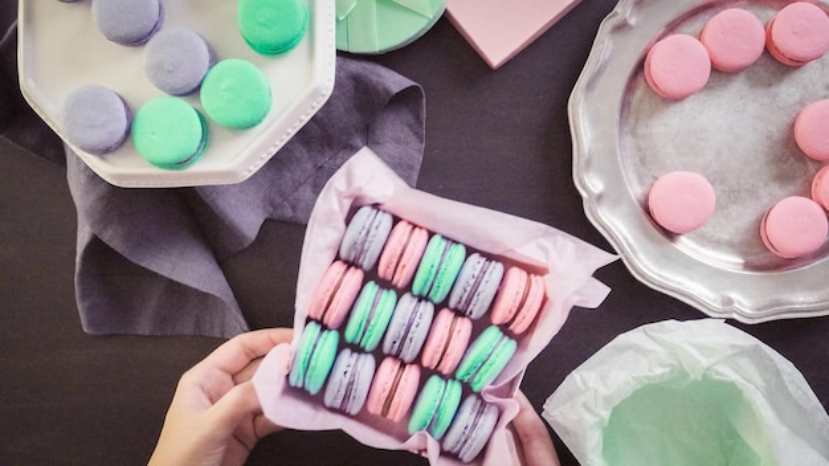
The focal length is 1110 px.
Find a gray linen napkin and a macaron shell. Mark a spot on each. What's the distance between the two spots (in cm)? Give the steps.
Gray linen napkin: pixel (220, 221), depth ≈ 77.4 cm
Macaron shell: pixel (408, 327), depth ≈ 71.7 cm
Gap across the image ≈ 14.9 cm
Depth gap = 77.4 − 71.7 = 5.7 cm
Total distance = √(gap across the image² + depth gap²) = √(14.9² + 5.7²) = 16.0 cm
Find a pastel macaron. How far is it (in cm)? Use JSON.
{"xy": [170, 133], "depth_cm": 68.6}
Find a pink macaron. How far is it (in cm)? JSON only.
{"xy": [518, 299], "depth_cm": 71.3}
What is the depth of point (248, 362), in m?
0.765
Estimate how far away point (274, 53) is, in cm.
69.0
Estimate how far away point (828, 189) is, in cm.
74.8
